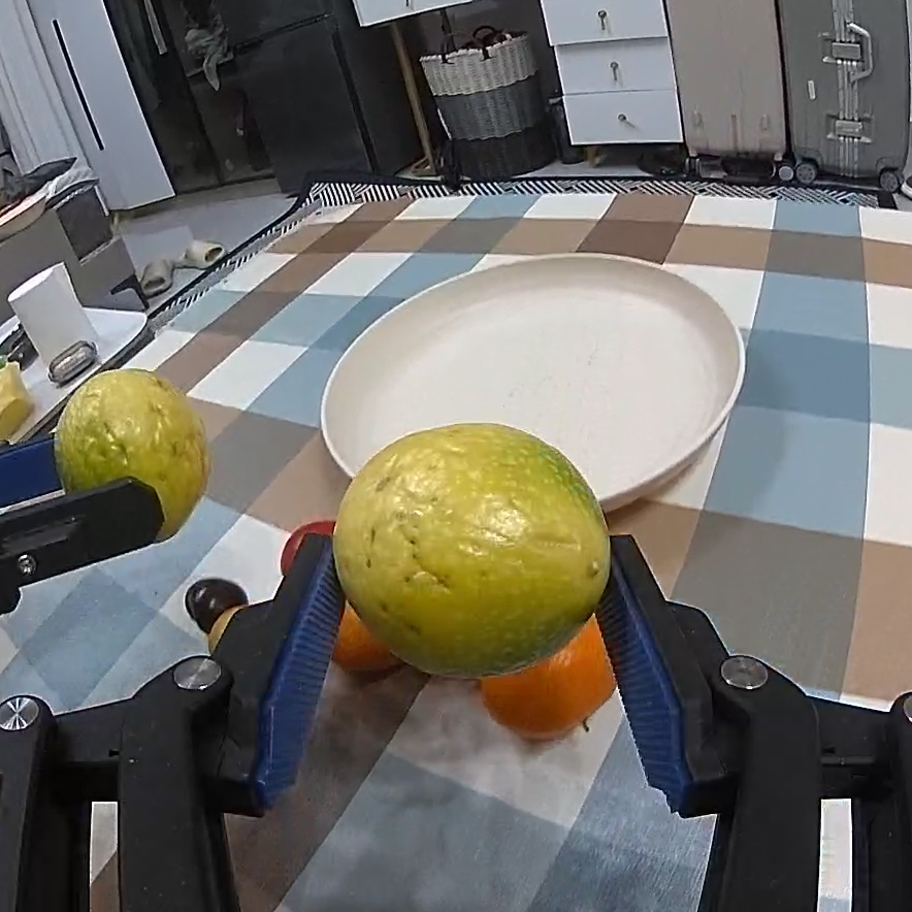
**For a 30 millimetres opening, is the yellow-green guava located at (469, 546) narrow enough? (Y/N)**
N

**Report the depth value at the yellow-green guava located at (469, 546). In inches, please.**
3.9

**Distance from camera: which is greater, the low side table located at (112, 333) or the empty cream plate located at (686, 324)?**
low side table

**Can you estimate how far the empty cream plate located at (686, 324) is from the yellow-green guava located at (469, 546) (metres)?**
0.260

